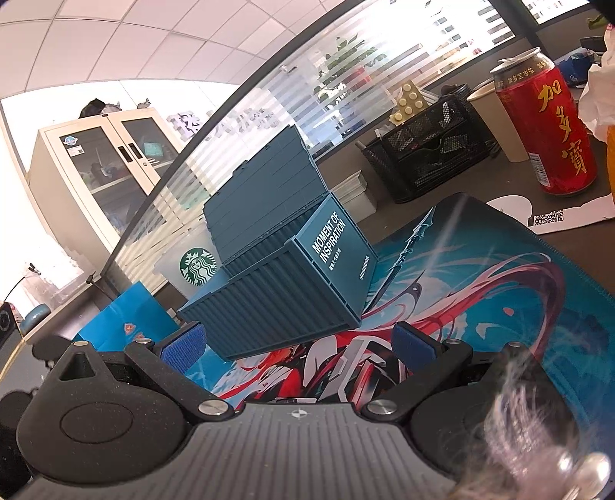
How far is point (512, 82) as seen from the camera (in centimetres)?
13.7

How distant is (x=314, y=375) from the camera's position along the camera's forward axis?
0.22 metres

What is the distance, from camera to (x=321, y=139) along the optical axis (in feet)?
1.71

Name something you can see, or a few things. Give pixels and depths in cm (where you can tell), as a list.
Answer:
- box [285, 281]: 24.2 cm
- black mesh basket [427, 154]

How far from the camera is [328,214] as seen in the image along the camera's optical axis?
27.8 centimetres

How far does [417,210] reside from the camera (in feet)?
1.20

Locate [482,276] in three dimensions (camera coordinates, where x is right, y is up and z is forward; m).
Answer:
(0.134, -0.015, 0.175)

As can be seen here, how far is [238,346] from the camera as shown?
12.98 inches

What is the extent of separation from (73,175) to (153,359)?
1303mm

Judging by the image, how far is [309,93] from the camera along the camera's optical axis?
1.593 feet

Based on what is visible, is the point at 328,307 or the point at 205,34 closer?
the point at 328,307

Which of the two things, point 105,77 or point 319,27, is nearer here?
point 319,27

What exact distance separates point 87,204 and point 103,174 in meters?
0.22

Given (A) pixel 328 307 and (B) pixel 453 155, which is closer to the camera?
(A) pixel 328 307

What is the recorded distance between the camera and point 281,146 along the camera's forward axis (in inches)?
13.11

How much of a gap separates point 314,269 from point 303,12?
4.08 metres

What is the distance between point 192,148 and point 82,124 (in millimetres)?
1008

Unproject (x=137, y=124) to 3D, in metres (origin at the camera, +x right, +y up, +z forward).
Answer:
(-0.920, 0.761, 1.365)
